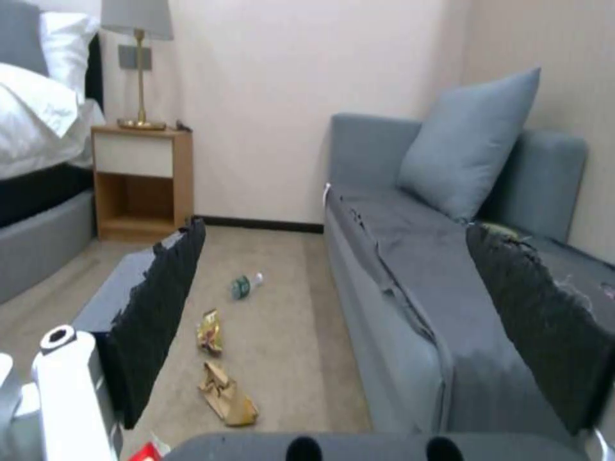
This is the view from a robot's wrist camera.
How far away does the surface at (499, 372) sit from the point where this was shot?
approximately 483 mm

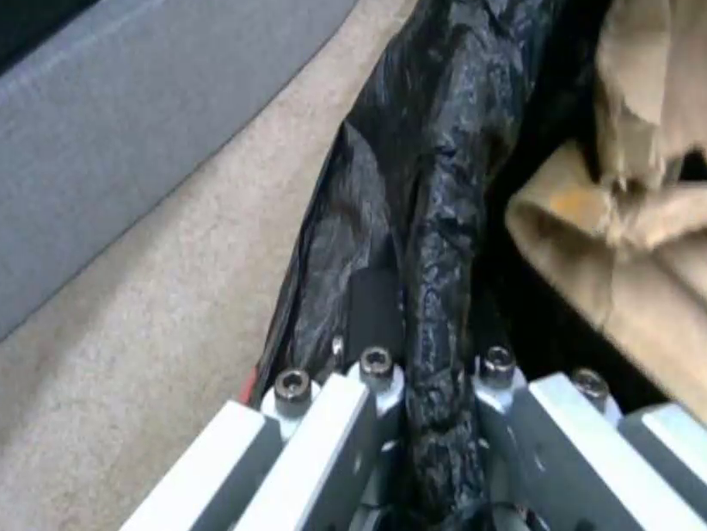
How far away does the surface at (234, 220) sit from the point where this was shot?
approximately 527 mm

